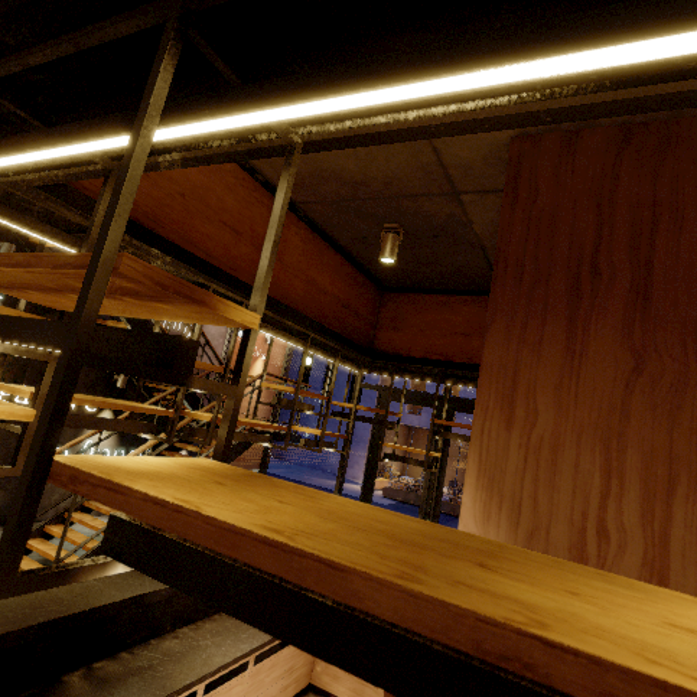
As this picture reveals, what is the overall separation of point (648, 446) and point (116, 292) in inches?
87.6

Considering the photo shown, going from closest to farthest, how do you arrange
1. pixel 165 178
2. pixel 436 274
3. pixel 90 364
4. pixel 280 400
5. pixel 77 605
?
pixel 90 364, pixel 165 178, pixel 77 605, pixel 280 400, pixel 436 274

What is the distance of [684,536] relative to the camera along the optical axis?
1.98 metres

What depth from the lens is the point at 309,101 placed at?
1044mm

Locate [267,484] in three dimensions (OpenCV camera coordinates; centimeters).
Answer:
(-18, 29, 103)

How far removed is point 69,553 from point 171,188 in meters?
5.28

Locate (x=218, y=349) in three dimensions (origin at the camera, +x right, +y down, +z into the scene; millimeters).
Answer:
(-3355, 10, 11961)

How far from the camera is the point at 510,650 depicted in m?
0.47

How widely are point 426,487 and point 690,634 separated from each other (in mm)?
8783

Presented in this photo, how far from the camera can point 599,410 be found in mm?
2211

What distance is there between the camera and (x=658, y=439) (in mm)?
2085

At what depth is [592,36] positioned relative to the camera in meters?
0.77

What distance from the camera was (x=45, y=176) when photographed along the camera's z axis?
2.13m

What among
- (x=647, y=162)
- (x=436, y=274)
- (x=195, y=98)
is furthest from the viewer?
(x=436, y=274)

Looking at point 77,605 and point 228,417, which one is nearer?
point 228,417

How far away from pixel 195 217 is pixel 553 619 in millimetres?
3303

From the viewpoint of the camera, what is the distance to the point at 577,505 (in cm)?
217

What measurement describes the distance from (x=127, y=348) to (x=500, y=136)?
2.53m

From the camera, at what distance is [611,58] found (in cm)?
78

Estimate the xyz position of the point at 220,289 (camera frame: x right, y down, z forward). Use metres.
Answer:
(-1.02, -0.48, 3.64)

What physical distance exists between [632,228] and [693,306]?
48 centimetres

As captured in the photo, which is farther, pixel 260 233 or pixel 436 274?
pixel 436 274

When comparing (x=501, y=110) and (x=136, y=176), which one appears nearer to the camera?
(x=136, y=176)
